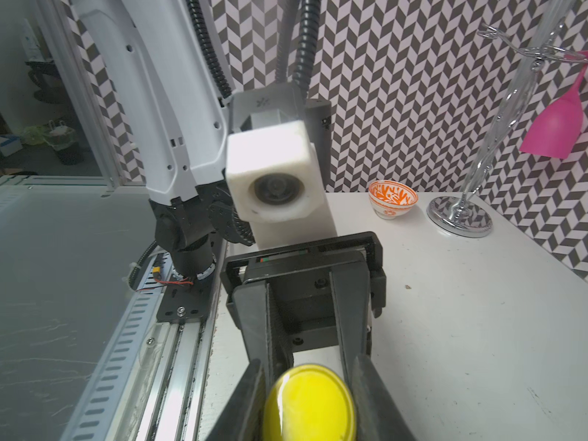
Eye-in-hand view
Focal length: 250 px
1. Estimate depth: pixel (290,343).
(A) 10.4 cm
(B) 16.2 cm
B
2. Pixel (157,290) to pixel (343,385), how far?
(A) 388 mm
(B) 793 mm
A
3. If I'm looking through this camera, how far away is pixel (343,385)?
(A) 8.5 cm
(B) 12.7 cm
A
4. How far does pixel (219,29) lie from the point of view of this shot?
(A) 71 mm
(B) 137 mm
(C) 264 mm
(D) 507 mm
D
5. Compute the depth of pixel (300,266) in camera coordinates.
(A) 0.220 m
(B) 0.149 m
B
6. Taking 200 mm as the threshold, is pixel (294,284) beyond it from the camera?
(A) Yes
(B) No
B
